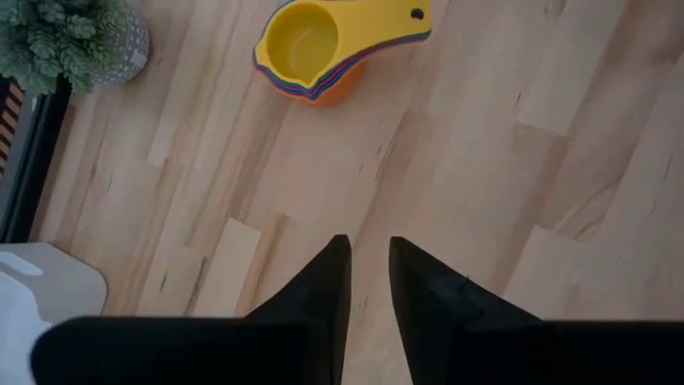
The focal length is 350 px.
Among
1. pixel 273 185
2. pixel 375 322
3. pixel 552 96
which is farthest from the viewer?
pixel 273 185

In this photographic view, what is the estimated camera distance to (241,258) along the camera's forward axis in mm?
364

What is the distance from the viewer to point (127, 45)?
1.141 feet

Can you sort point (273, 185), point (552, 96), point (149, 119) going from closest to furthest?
point (552, 96) → point (273, 185) → point (149, 119)

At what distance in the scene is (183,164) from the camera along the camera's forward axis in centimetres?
37.9

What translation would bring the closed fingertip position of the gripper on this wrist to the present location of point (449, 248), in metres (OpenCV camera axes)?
(0.085, 0.028, 0.205)

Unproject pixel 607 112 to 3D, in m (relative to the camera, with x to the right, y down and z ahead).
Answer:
(0.218, -0.069, 0.283)

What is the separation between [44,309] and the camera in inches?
13.02

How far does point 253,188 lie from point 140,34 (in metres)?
0.204

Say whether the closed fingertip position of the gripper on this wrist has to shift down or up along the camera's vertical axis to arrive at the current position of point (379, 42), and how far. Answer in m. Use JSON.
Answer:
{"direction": "up", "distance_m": 0.137}

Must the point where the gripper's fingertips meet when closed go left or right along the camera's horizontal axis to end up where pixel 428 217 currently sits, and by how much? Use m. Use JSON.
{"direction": "right", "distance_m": 0.067}

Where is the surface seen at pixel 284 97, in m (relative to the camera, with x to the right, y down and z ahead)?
(-0.060, -0.100, 0.350)

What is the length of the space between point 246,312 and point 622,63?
41.4 cm

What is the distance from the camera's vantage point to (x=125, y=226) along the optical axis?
399 mm

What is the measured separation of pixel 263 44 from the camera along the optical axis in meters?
0.282

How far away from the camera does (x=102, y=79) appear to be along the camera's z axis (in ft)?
1.179

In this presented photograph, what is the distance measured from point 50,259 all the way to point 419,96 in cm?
44.1

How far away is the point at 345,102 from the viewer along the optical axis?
33.5 cm

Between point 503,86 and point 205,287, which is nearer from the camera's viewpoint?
point 503,86

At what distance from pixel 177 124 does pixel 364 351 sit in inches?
12.20

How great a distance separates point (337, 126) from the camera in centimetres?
33.7

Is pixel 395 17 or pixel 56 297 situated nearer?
pixel 395 17

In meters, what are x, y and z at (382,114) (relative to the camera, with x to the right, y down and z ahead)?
(0.036, -0.077, 0.327)

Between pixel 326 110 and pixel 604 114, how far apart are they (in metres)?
0.240

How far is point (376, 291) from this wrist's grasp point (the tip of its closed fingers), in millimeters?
233

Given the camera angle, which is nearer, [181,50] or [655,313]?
[655,313]

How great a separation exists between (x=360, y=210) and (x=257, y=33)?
212mm
